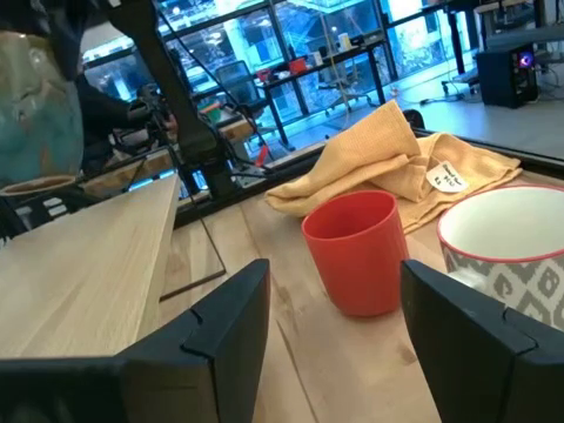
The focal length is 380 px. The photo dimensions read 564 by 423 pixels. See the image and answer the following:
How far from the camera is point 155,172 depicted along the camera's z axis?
66.85 inches

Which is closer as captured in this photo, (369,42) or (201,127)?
(201,127)

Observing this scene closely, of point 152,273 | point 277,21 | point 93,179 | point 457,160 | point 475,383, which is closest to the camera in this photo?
point 475,383

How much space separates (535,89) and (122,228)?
11.122 ft

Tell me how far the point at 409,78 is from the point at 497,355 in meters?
4.030

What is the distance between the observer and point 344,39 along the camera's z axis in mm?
3505

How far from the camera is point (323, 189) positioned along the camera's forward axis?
0.511 meters

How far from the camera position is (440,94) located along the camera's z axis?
372.3 centimetres

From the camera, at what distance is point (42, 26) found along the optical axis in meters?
0.345

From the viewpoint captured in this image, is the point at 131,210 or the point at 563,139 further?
the point at 563,139

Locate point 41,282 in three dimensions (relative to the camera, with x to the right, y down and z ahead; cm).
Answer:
(-16.9, 5.0, 28.0)

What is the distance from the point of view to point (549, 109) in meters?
2.621

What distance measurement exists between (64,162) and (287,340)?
0.256 meters

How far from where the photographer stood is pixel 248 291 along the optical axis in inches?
3.21

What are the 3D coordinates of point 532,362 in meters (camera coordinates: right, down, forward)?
(0.038, 0.023, 0.055)

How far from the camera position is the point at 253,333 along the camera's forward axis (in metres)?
0.080

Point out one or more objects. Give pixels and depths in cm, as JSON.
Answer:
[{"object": "mug", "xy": [5, 106], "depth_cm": 31.2}]

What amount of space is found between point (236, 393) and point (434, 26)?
13.758 feet
